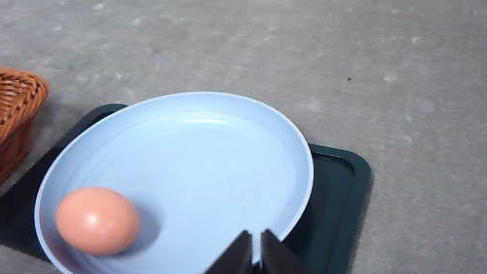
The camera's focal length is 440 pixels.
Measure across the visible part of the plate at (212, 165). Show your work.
Real size ≈ 19.6 cm
Opposite edges: (42, 248), (303, 137)
Size in pixels = √((303 - 42)² + (248 - 137)²) = 284 px
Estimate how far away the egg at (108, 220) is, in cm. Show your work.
Real size ≈ 5.3 cm
Opposite edges: (56, 220), (139, 220)
Size in pixels = 139 - 56 = 83 px
Depth = focal length · real size / size in pixels = 440 · 5.3 / 83 = 28.1 cm
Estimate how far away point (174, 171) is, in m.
0.359
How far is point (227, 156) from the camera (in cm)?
36.7
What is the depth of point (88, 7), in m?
0.625
